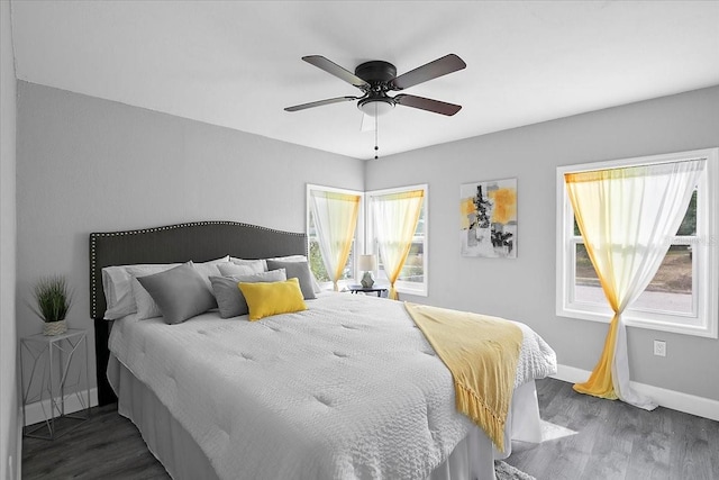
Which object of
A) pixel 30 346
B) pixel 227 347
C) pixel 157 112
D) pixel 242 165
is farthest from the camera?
pixel 242 165

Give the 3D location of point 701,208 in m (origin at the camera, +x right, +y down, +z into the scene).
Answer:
(2.72, -0.25, 2.98)

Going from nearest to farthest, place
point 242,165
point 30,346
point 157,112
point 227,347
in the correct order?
point 227,347 → point 30,346 → point 157,112 → point 242,165

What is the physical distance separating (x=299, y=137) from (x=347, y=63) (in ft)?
6.13

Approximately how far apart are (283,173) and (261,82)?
66.5 inches

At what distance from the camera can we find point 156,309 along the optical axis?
2.80 m

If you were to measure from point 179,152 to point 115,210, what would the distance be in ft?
2.56

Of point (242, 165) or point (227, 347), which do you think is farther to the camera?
point (242, 165)

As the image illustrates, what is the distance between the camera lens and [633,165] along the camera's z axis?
3.20m

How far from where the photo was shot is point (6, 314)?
156 centimetres

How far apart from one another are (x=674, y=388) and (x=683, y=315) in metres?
0.59

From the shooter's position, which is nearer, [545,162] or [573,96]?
[573,96]

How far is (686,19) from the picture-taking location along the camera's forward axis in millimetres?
1995

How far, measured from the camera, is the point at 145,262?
3189mm

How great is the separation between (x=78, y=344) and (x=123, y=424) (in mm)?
676

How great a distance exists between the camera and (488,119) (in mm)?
3646

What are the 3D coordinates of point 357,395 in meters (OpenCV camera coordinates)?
(-0.01, 0.61, 1.47)

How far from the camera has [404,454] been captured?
4.53 feet

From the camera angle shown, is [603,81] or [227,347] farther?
[603,81]

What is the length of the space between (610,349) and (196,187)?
403 centimetres

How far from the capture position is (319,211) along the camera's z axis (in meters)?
4.91

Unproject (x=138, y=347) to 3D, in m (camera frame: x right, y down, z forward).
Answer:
(-1.46, 0.71, 2.47)

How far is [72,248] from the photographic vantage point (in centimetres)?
289
